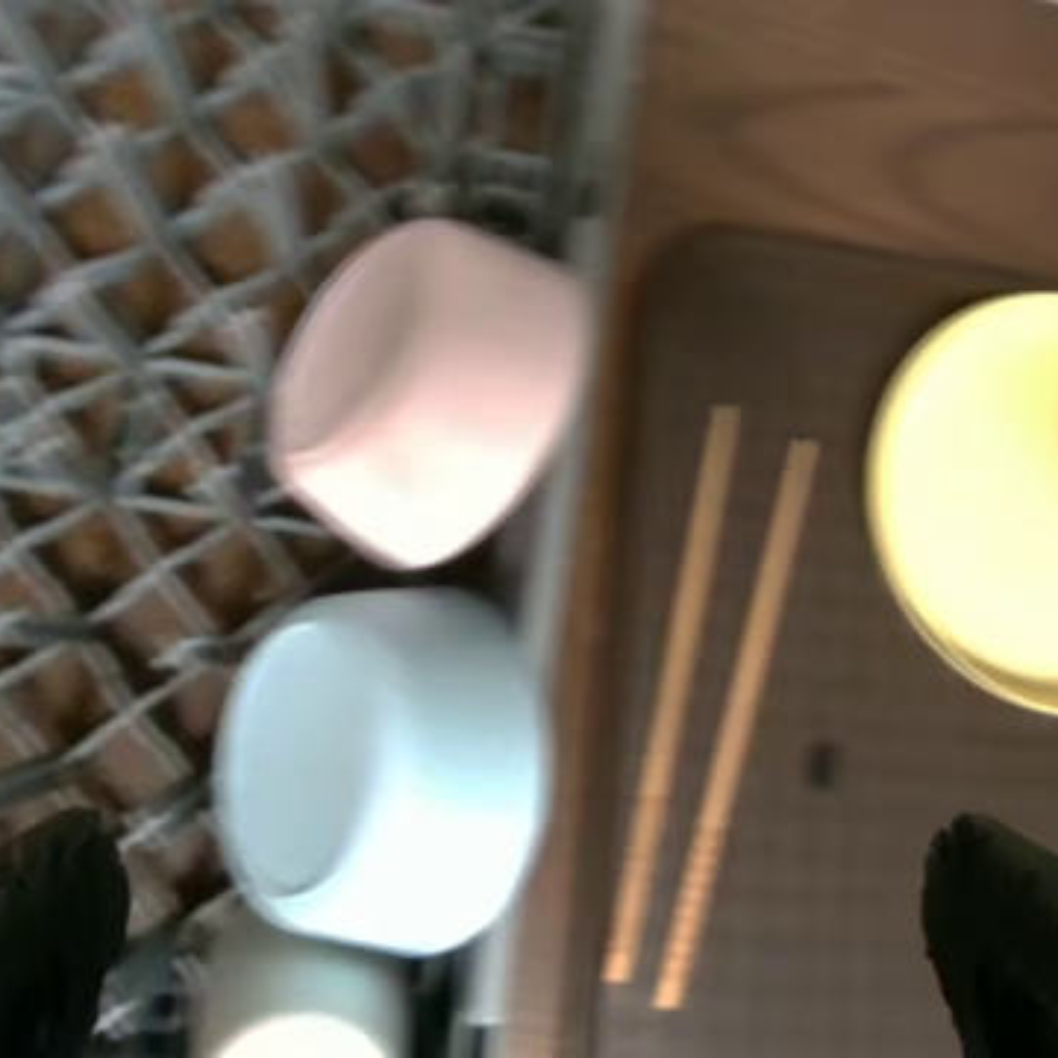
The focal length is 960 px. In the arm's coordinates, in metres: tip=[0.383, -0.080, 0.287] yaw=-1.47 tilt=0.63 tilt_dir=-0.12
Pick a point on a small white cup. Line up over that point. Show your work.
Small white cup: pixel (430, 377)
Going straight down, the gripper lands at: (410, 749)
Gap right in the image ≈ 0.003 m
Gap up in the image ≈ 0.104 m
Image right, in the arm's axes = (cos(yaw), sin(yaw)) = (cos(-1.47), sin(-1.47)) = (0.101, -0.995)
Image up, in the arm's axes = (-sin(yaw), cos(yaw)) = (0.995, 0.101)
Move = gap right × image right + gap up × image up = 0.003 × (0.101, -0.995) + 0.104 × (0.995, 0.101) = (0.104, 0.008) m
New position = tip + move = (0.383, -0.080) + (0.104, 0.008) = (0.487, -0.072) m
Length of the move = √(0.104² + 0.008²) = 0.104 m
Lined up already (within 0.02 m)? 0.104 ≥ 0.02, so no
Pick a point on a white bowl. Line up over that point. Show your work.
White bowl: pixel (383, 753)
Going straight down, the gripper lands at: (410, 749)
Gap right in the image ≈ -0.007 m
Gap up in the image ≈ -0.001 m
Image right, in the arm's axes = (cos(yaw), sin(yaw)) = (cos(-1.47), sin(-1.47)) = (0.101, -0.995)
Image up, in the arm's axes = (-sin(yaw), cos(yaw)) = (0.995, 0.101)
Move = gap right × image right + gap up × image up = -0.007 × (0.101, -0.995) + (-0.001) × (0.995, 0.101) = (-0.002, 0.007) m
New position = tip + move = (0.383, -0.080) + (-0.002, 0.007) = (0.381, -0.073) m
Length of the move = √((-0.002)² + 0.007²) = 0.007 m
Lined up already (within 0.02 m)? 0.007 < 0.02, so yes
